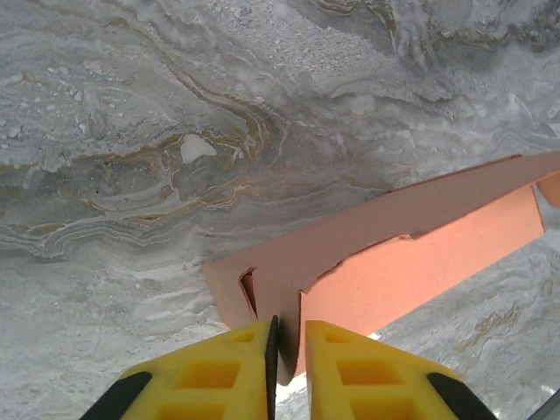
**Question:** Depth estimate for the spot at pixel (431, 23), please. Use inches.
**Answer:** roughly 12.0 in

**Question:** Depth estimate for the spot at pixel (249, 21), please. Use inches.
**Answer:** roughly 9.6 in

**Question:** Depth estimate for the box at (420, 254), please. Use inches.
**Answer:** roughly 5.3 in

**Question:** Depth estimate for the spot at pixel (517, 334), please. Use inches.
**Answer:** roughly 11.3 in

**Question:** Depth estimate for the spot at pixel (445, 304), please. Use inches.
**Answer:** roughly 10.5 in

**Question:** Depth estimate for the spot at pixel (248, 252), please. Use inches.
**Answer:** roughly 7.8 in

